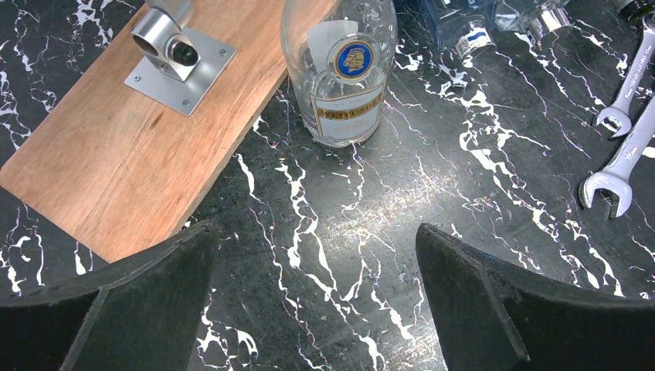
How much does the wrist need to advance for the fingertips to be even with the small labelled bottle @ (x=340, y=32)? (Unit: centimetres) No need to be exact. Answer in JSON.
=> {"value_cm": 13}
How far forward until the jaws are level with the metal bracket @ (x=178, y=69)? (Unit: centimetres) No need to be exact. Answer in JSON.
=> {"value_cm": 25}
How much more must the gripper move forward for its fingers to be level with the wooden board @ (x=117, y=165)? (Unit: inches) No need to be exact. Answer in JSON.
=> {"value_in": 7}
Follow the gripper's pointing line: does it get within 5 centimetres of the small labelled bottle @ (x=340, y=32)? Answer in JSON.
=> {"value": true}
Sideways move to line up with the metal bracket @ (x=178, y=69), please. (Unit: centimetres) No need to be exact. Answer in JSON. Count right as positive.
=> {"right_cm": -15}
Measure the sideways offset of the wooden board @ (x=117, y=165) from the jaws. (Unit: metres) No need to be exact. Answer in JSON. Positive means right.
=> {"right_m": -0.22}
